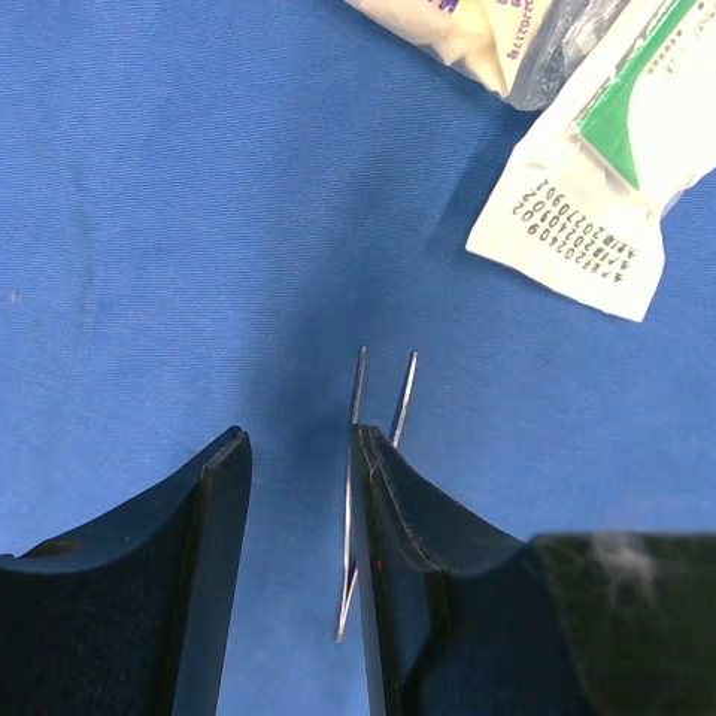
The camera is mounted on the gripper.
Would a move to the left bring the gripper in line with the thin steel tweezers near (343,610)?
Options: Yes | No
No
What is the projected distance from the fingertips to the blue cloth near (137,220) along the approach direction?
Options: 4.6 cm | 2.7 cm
4.6 cm
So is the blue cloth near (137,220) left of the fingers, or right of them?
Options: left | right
left
